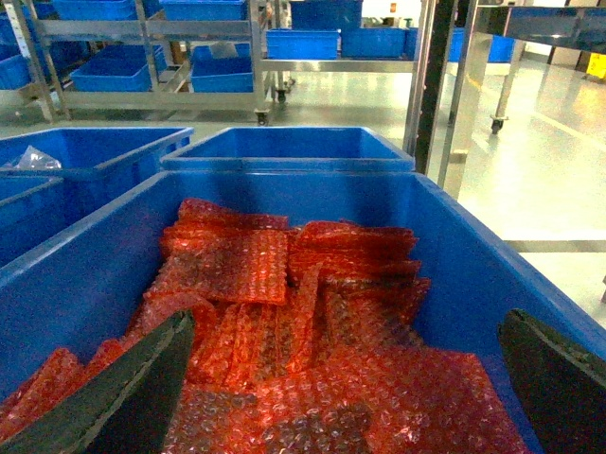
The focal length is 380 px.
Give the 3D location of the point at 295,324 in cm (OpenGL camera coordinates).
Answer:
(-1.2, -7.8, -32.6)

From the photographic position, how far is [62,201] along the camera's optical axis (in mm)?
494

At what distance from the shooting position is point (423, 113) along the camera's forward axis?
743mm

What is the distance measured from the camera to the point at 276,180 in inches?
20.09

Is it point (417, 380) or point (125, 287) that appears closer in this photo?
point (417, 380)

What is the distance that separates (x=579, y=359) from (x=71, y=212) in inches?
22.84

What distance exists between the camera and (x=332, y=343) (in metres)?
0.32

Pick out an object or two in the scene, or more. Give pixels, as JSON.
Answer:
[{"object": "glossy pale floor", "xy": [559, 161]}]

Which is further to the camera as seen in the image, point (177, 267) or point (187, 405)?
point (177, 267)

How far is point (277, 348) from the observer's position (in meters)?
0.31

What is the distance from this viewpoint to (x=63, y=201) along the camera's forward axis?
49.9 cm

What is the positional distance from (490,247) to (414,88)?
55.7 cm

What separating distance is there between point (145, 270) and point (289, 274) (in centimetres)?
15.9

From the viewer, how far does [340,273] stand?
408mm

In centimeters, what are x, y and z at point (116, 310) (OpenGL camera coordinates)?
(-18.1, -7.1, -35.4)

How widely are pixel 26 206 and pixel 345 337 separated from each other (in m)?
0.39

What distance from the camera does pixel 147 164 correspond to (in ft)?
2.25

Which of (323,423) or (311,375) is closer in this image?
(323,423)
